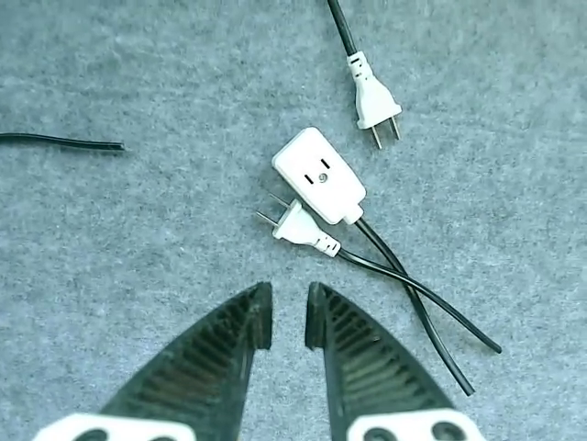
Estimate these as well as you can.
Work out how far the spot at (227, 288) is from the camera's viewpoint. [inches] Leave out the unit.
9.6
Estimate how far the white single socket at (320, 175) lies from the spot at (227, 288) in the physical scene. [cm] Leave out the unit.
8.6
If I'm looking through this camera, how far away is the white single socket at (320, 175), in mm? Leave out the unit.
222
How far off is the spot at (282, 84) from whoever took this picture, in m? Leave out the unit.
0.232
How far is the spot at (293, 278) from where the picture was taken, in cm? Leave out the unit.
24.8
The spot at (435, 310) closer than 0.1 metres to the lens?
No.
